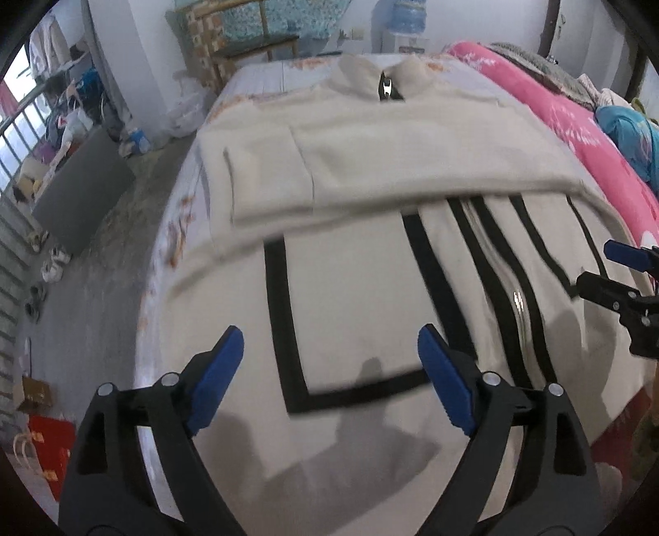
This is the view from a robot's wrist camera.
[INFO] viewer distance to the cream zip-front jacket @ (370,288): 16.3 centimeters
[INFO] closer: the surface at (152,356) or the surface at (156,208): the surface at (152,356)
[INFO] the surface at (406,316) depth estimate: 15.2 centimeters
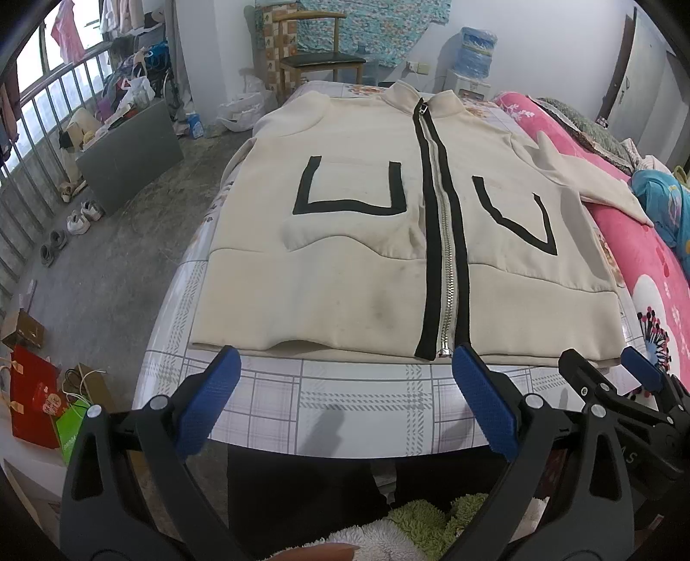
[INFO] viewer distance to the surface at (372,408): 16.2 centimeters
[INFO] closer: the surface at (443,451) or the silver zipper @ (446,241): the surface at (443,451)
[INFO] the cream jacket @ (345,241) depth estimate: 23.7 centimeters
